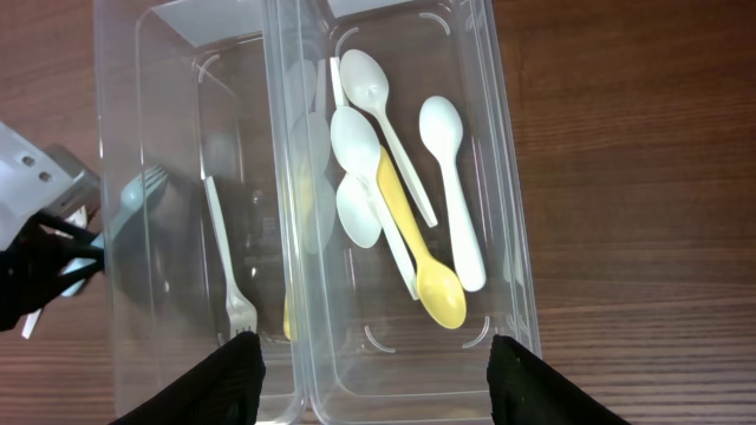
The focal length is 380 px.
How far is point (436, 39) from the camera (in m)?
0.325
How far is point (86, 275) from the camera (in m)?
0.331
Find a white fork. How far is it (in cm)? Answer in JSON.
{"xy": [240, 308], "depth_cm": 33.4}
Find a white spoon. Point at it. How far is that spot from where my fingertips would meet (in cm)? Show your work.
Where the fingertips would meet: at (373, 351), depth ≈ 9.5 cm
White spoon: at (442, 130), depth ≈ 30.6 cm
Forward = object depth - fingertip depth = 30.6 - 9.5 = 21.1 cm
Right of the fingertips ≈ 5.4 cm
Down from the fingertips ≈ -9.9 cm
Straight-line distance = √(forward² + right² + down²) = √(21.1² + 5.4² + (-9.9)²) = 23.9 cm
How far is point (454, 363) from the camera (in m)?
0.303
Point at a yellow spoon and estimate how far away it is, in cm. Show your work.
Position in the image: (440, 287)
Edge pixels: (379, 168), (458, 326)
Size in pixels = √((458 - 379)² + (326 - 168)²) = 177 px
Real size ≈ 13.7 cm
Distance = focal length · real size / size in pixels = 380 · 13.7 / 177 = 29.4 cm
